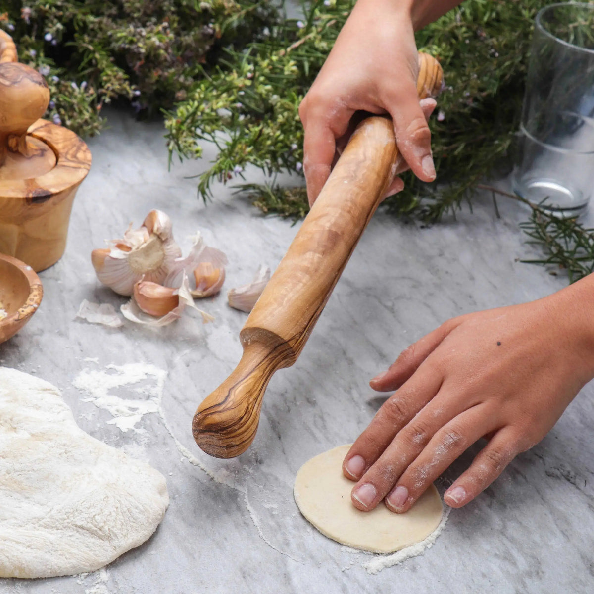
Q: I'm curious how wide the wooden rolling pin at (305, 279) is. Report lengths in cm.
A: 3.9 cm
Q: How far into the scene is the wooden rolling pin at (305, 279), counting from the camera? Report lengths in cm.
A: 71.3 cm
